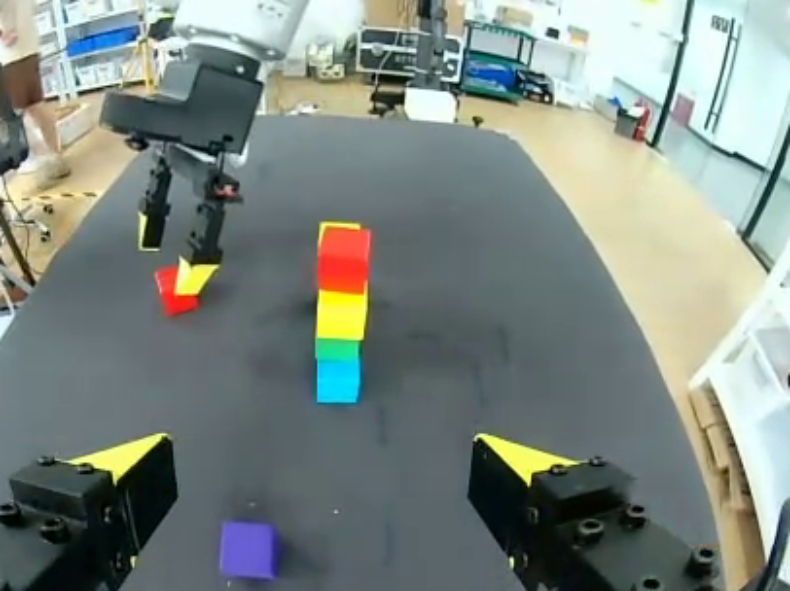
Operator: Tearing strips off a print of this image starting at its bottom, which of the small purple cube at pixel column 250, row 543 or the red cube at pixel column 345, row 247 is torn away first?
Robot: the small purple cube
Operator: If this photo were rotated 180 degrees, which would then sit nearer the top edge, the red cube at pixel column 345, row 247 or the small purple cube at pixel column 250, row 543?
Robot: the small purple cube
